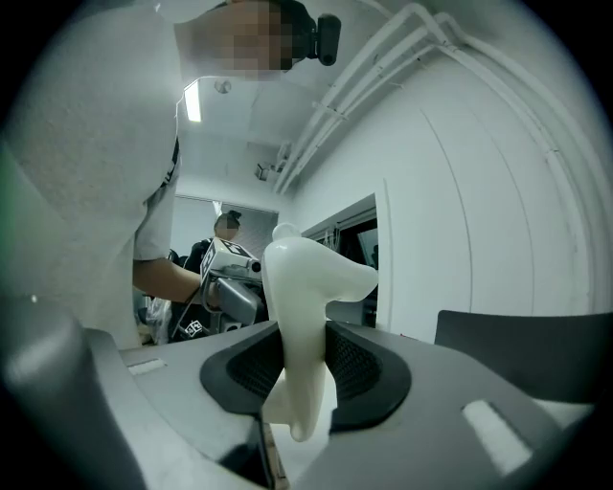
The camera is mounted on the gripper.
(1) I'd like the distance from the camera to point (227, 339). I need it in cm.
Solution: 6 cm
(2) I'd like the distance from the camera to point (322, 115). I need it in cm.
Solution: 118 cm
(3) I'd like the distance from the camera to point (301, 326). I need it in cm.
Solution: 9 cm
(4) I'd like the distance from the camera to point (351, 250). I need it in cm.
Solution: 166 cm
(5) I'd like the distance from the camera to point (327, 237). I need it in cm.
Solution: 180 cm
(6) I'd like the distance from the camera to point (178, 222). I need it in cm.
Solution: 210 cm
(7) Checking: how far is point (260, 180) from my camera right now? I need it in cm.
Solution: 260 cm
